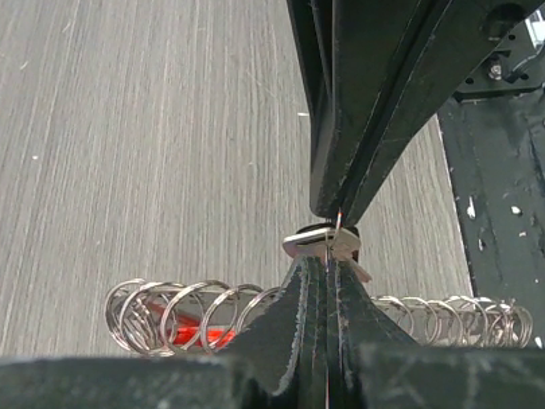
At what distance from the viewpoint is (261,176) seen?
1.188 ft

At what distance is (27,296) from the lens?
1.130 feet

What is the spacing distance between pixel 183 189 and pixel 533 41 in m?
0.285

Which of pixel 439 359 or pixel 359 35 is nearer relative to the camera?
pixel 439 359

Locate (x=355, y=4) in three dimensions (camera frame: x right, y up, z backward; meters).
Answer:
(0.016, 0.039, -0.102)

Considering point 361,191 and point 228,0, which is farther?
point 228,0

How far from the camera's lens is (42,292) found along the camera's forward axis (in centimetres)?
34.4

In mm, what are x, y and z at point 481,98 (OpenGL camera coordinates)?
(150, 76, -367)

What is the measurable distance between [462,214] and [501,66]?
0.126 meters

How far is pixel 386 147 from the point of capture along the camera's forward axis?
0.437ft

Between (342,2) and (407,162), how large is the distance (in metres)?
0.261

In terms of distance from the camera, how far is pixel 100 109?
41.2cm

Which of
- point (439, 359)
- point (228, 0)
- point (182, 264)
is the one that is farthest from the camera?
point (228, 0)

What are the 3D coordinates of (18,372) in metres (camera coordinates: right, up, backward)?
(-0.016, -0.011, -0.036)

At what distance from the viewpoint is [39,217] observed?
0.372 meters

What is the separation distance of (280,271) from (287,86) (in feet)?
0.484

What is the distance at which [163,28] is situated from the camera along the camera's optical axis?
1.464 ft

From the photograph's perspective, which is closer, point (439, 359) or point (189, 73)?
point (439, 359)

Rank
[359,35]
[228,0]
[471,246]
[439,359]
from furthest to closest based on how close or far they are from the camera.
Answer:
1. [228,0]
2. [471,246]
3. [359,35]
4. [439,359]

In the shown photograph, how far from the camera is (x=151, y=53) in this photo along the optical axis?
434 millimetres

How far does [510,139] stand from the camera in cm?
34.7

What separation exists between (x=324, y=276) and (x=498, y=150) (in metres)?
0.267
